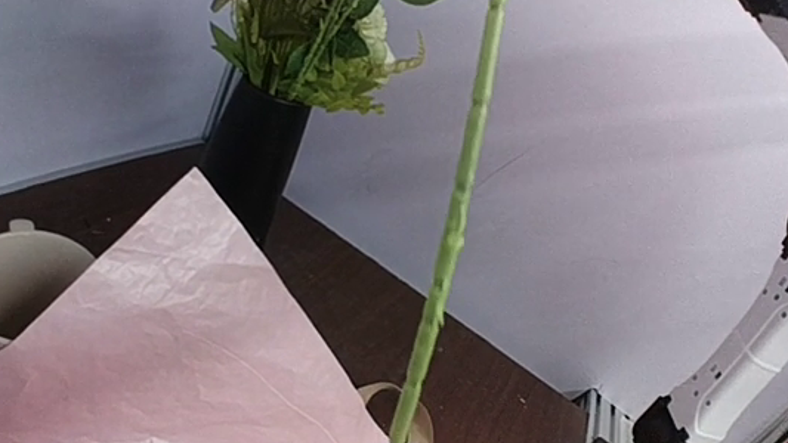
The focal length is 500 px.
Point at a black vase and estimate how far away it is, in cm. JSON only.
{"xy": [250, 151], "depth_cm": 42.7}
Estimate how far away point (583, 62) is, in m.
0.533
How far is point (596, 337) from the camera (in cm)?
63.4
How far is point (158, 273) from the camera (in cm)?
24.3
